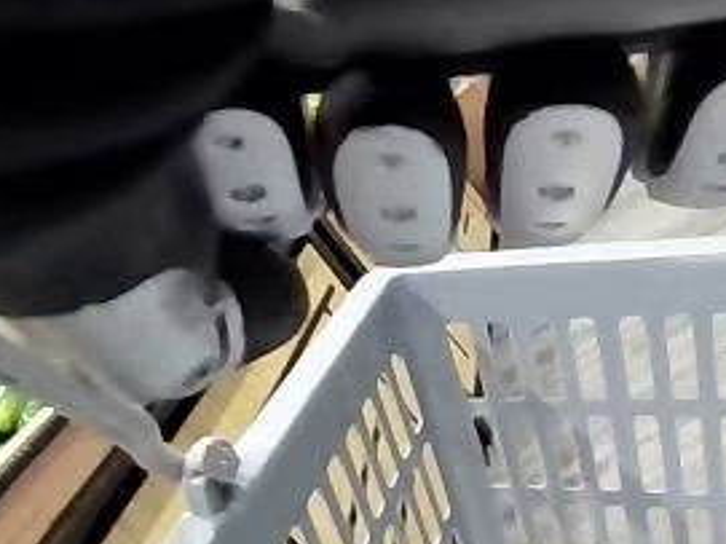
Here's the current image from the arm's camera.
1. From the camera, how far is point (438, 363)?
0.304m
2. Point (590, 164) is how far from the camera?
0.083m
3. How far is it from point (438, 363) over to point (668, 486)?
0.098m
